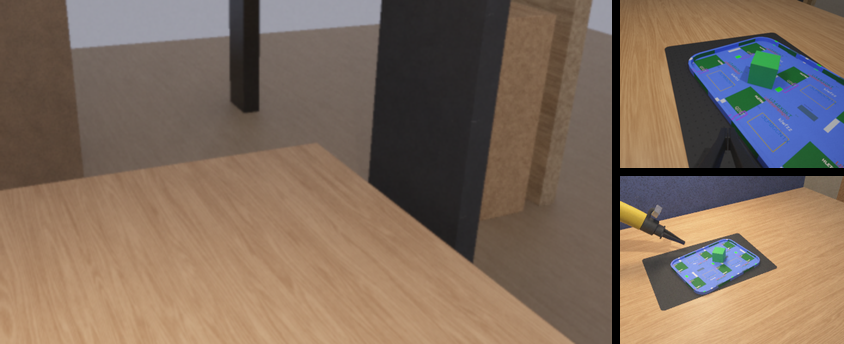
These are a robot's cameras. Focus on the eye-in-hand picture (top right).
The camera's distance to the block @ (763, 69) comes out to 9.5 inches.
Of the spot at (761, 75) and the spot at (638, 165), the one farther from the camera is the spot at (761, 75).
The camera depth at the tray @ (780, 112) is 8.9 inches.
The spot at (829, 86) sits 11.0 inches from the camera.
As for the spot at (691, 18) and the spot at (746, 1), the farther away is the spot at (746, 1).
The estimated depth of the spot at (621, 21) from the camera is 17.7 inches.
